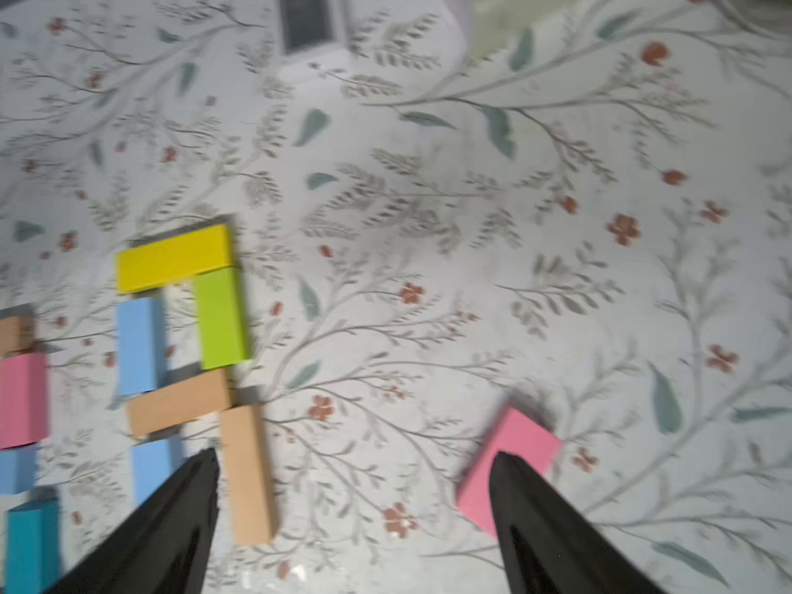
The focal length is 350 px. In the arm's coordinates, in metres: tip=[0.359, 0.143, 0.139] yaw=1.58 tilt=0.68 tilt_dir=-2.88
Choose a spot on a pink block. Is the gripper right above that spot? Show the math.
Pink block: at (21, 411)
Going straight down, the gripper lands at: (402, 401)
Gap right in the picture ≈ -0.276 m
Gap up in the picture ≈ -0.014 m
Picture right, in the arm's axes = (cos(yaw), sin(yaw)) = (cos(1.58), sin(1.58)) = (-0.009, 1.000)
Picture up, in the arm's axes = (-sin(yaw), cos(yaw)) = (-1.000, -0.009)
Move = gap right × picture right + gap up × picture up = -0.276 × (-0.009, 1.000) + (-0.014) × (-1.000, -0.009) = (0.016, -0.276) m
Target = tip + move = (0.359, 0.143) + (0.016, -0.276) = (0.375, -0.133) m
Distance to move = √(0.016² + (-0.276)²) = 0.276 m
Lined up (within 0.02 m)? 0.276 ≥ 0.02, so no
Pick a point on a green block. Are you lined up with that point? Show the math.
Green block: at (217, 285)
Going straight down, the gripper lands at: (402, 401)
Gap right in the picture ≈ -0.122 m
Gap up in the picture ≈ 0.068 m
Picture right, in the arm's axes = (cos(yaw), sin(yaw)) = (cos(1.58), sin(1.58)) = (-0.009, 1.000)
Picture up, in the arm's axes = (-sin(yaw), cos(yaw)) = (-1.000, -0.009)
Move = gap right × picture right + gap up × picture up = -0.122 × (-0.009, 1.000) + 0.068 × (-1.000, -0.009) = (-0.067, -0.123) m
Target = tip + move = (0.359, 0.143) + (-0.067, -0.123) = (0.292, 0.020) m
Distance to move = √((-0.067)² + (-0.123)²) = 0.140 m
Lined up (within 0.02 m)? 0.140 ≥ 0.02, so no
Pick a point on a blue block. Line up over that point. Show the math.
Blue block: at (140, 314)
Going straight down, the gripper lands at: (402, 401)
Gap right in the picture ≈ -0.182 m
Gap up in the picture ≈ 0.051 m
Picture right, in the arm's axes = (cos(yaw), sin(yaw)) = (cos(1.58), sin(1.58)) = (-0.009, 1.000)
Picture up, in the arm's axes = (-sin(yaw), cos(yaw)) = (-1.000, -0.009)
Move = gap right × picture right + gap up × picture up = -0.182 × (-0.009, 1.000) + 0.051 × (-1.000, -0.009) = (-0.049, -0.182) m
Target = tip + move = (0.359, 0.143) + (-0.049, -0.182) = (0.310, -0.039) m
Distance to move = √((-0.049)² + (-0.182)²) = 0.188 m
Lined up before moving (within 0.02 m)? 0.188 ≥ 0.02, so no
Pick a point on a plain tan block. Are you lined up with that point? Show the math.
Plain tan block: at (200, 395)
Going straight down, the gripper lands at: (402, 401)
Gap right in the picture ≈ -0.131 m
Gap up in the picture ≈ 0.000 m
Picture right, in the arm's axes = (cos(yaw), sin(yaw)) = (cos(1.58), sin(1.58)) = (-0.009, 1.000)
Picture up, in the arm's axes = (-sin(yaw), cos(yaw)) = (-1.000, -0.009)
Move = gap right × picture right + gap up × picture up = -0.131 × (-0.009, 1.000) + 0.000 × (-1.000, -0.009) = (0.001, -0.131) m
Target = tip + move = (0.359, 0.143) + (0.001, -0.131) = (0.360, 0.012) m
Distance to move = √(0.001² + (-0.131)²) = 0.131 m
Lined up (within 0.02 m)? 0.131 ≥ 0.02, so no
